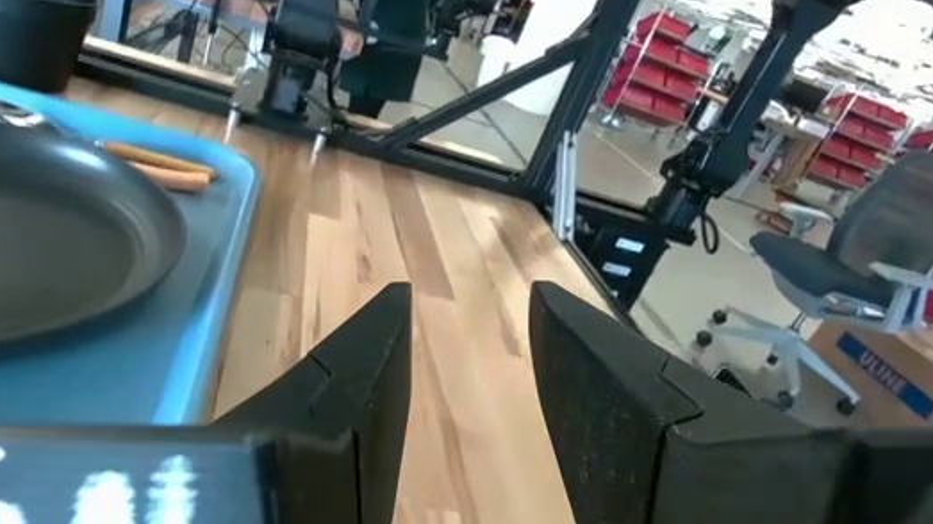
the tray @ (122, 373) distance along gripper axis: 164 mm
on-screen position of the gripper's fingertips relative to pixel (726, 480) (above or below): above
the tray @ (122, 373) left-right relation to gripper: left
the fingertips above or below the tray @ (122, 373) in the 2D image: above
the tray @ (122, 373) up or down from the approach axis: down
